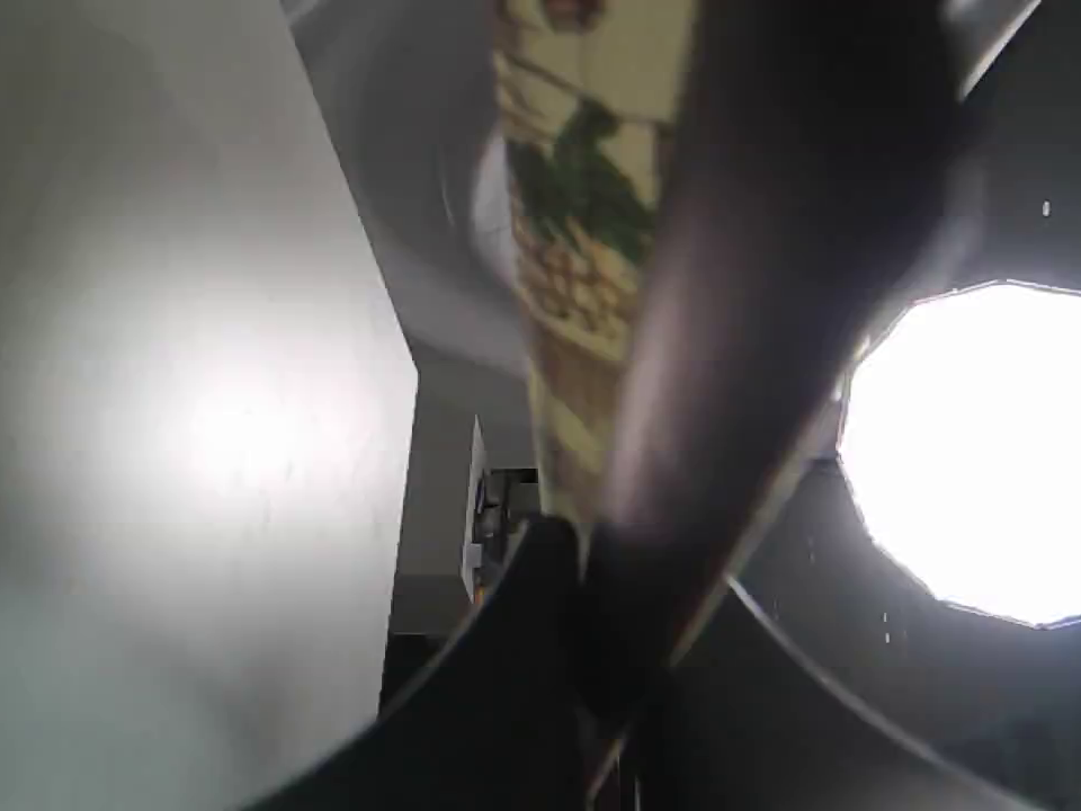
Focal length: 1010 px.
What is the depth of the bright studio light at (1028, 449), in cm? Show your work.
Physical span ≈ 85.3 cm
Endpoints: (996, 614), (1060, 291)
Span in the image = √((1060 - 996)² + (614 - 291)²) = 329 px
Depth = focal length · physical span / span in the image = 1010 · 85.3 / 329 = 261.9 cm
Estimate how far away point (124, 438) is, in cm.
30.9
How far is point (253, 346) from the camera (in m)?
0.42
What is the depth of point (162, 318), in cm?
33.2
